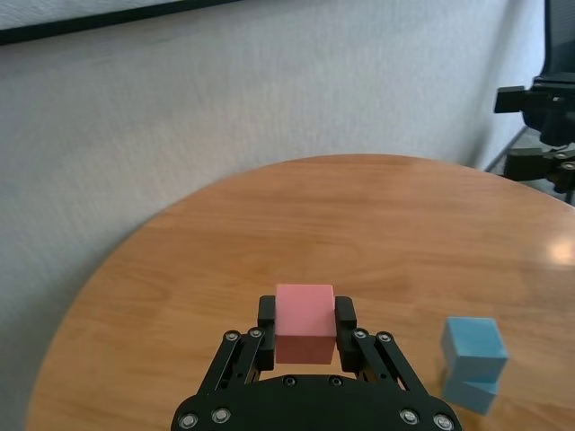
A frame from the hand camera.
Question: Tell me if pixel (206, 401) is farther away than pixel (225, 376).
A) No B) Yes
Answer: A) No

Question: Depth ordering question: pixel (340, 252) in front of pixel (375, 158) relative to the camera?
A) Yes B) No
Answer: A) Yes

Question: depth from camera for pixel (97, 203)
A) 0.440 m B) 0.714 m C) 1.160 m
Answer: A) 0.440 m

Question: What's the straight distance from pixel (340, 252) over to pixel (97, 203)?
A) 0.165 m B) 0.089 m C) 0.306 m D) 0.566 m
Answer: C) 0.306 m

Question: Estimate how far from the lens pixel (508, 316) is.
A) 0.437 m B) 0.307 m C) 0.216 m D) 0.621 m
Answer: B) 0.307 m

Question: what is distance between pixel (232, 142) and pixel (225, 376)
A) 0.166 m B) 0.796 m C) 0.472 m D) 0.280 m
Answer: C) 0.472 m

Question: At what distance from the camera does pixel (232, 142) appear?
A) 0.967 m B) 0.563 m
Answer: B) 0.563 m

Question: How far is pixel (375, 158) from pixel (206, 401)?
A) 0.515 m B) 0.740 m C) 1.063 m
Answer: A) 0.515 m

